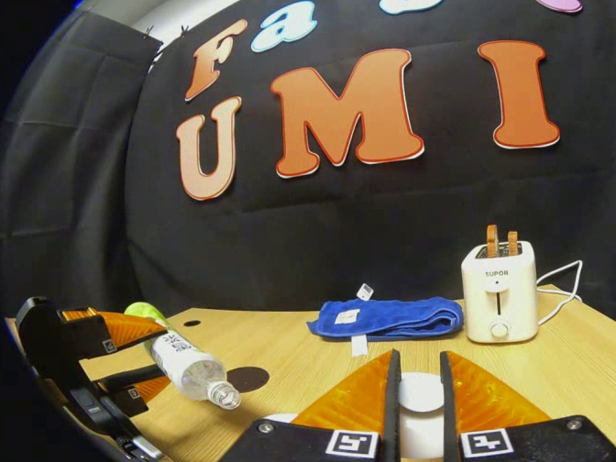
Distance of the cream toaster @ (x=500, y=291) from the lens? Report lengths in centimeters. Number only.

32.0

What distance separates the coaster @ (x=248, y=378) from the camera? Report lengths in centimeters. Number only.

42.4

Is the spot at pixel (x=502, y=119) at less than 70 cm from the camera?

yes

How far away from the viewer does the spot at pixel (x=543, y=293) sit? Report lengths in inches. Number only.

17.0

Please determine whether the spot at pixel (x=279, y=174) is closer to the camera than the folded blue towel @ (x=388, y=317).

no

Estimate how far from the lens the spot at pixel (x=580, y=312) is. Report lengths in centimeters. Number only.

30.9

